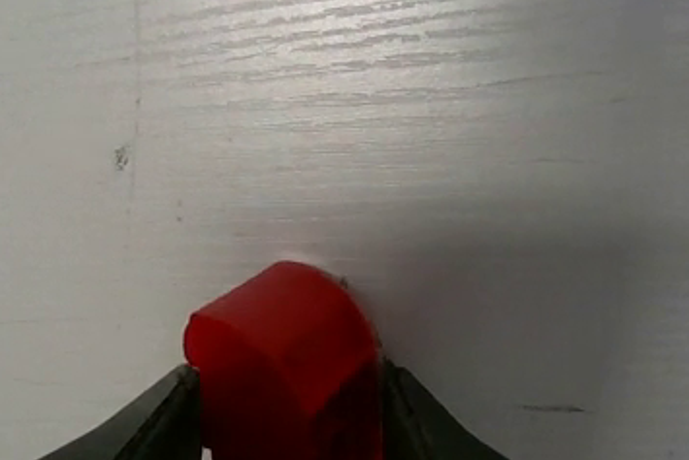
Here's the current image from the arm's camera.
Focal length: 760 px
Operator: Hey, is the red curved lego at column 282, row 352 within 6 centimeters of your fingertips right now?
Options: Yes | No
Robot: Yes
